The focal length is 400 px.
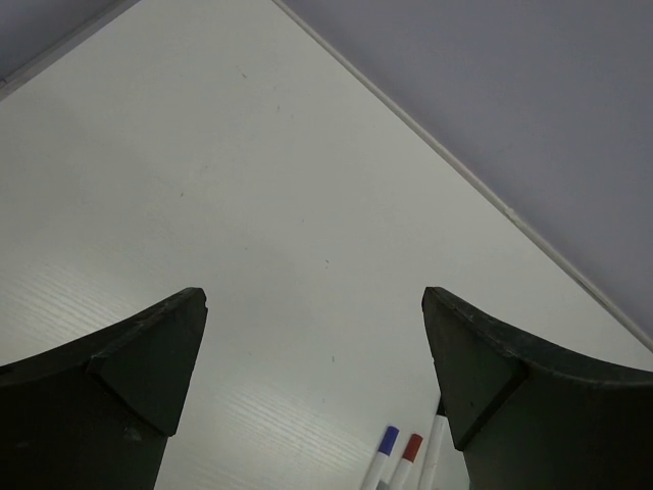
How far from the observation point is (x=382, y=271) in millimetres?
491

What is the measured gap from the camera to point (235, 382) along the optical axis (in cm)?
36.8

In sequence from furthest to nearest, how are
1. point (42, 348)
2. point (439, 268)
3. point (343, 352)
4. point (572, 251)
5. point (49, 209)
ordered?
point (572, 251), point (439, 268), point (343, 352), point (49, 209), point (42, 348)

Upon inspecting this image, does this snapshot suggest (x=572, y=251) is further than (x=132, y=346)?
Yes

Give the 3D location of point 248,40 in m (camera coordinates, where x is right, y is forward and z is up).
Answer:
(-0.100, 0.490, 0.260)

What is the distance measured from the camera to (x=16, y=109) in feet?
1.118

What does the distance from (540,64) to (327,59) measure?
0.270m

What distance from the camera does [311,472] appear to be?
379 millimetres

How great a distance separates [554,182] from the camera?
0.600 meters

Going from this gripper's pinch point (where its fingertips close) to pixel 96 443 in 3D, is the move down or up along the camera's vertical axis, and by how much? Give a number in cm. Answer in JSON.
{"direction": "down", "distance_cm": 2.3}

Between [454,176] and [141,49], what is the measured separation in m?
0.449

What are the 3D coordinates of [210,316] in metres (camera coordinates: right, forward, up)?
(-0.111, 0.372, -0.062)

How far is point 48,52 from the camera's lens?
1.217 feet

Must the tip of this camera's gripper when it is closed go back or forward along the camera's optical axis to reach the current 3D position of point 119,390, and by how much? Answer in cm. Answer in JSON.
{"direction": "back", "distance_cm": 6.1}

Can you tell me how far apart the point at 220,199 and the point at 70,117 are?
0.151 metres

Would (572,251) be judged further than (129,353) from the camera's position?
Yes

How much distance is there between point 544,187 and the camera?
2.023 feet

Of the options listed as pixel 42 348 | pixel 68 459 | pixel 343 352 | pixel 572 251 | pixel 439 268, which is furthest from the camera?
pixel 572 251

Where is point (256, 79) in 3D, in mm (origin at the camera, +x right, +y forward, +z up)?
(-88, 479, 207)

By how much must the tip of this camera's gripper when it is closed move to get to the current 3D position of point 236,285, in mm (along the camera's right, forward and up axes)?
(-86, 244, -18)

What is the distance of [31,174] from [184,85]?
0.581 ft

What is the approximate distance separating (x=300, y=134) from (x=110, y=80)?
20.7cm

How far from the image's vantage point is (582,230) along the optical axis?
651 mm

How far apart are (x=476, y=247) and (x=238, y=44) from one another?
1.400ft

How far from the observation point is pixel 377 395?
0.438 meters

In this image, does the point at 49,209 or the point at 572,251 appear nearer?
the point at 49,209

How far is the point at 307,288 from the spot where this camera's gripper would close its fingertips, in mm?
284
